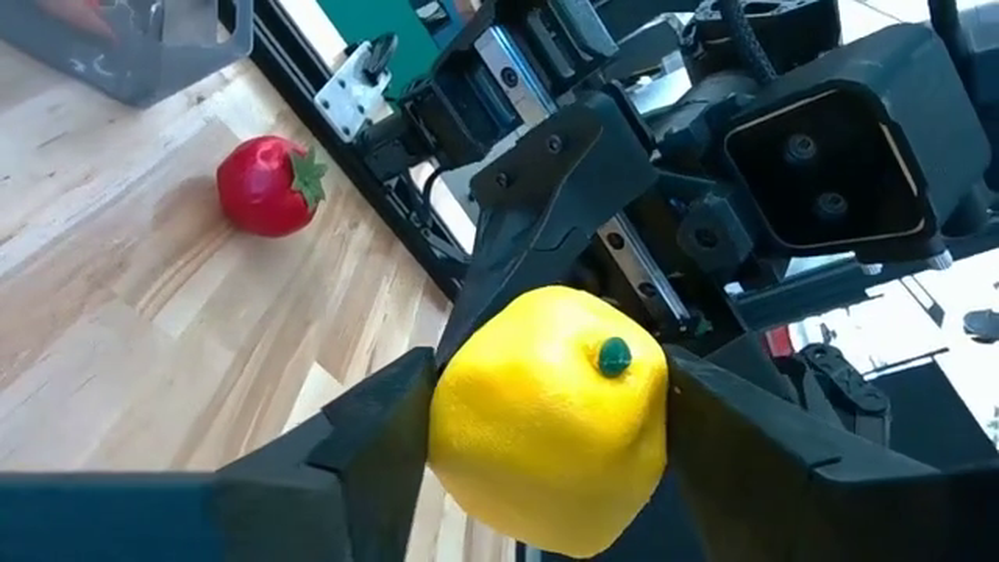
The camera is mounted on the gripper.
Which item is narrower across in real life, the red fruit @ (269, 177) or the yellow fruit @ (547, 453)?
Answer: yellow fruit
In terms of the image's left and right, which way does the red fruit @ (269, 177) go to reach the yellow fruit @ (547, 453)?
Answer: right
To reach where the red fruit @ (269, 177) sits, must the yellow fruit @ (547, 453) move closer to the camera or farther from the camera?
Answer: farther
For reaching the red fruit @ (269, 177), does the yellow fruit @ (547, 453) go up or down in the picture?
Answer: up
